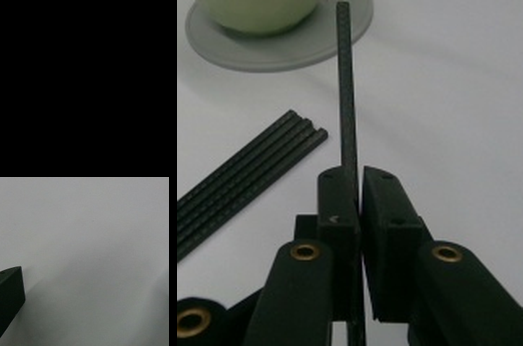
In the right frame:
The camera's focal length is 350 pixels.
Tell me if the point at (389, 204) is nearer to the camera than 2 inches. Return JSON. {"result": false}
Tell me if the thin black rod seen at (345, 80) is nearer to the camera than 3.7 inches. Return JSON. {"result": false}
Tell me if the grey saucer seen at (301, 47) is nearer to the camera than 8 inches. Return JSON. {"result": false}
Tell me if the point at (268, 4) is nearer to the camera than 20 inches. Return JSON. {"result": true}
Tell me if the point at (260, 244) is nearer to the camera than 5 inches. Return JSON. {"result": false}
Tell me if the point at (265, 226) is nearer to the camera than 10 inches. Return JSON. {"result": true}
